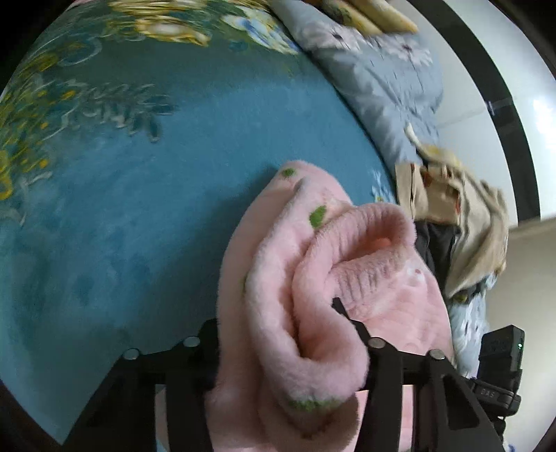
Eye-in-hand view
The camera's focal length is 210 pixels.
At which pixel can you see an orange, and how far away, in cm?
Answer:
The camera can't see the orange from here.
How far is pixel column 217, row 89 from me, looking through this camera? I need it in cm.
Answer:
17.8 centimeters.
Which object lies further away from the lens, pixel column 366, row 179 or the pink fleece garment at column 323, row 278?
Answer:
Pixel column 366, row 179.
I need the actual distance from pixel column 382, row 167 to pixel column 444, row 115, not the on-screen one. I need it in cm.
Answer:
146.5 centimeters.
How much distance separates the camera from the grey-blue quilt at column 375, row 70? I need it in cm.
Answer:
32.2 centimeters.
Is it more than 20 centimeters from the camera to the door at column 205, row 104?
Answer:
I don't see any door in this image.
